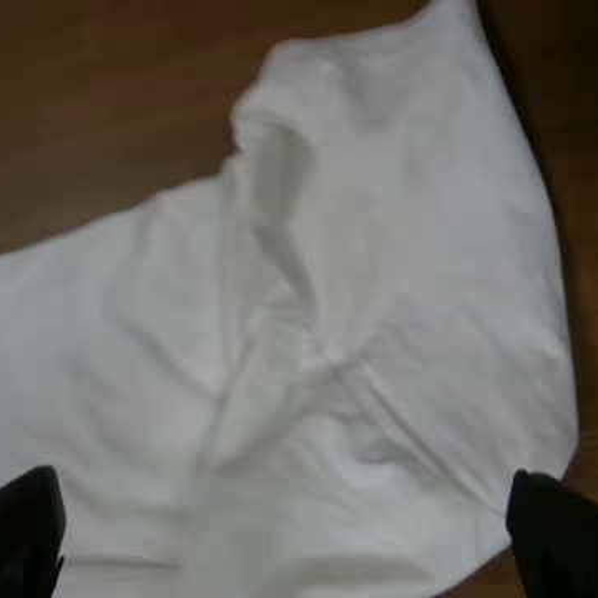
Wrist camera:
How big is the sideways gap from the hand to the white fabric at x=271, y=356, and which way? A rough figure will do.
Answer:
Left by 13 millimeters
Tell me whether the jaws would still fall short of the white fabric at x=271, y=356 once pushed 200 millimeters along their axis.
A) Yes B) No
Answer:
B
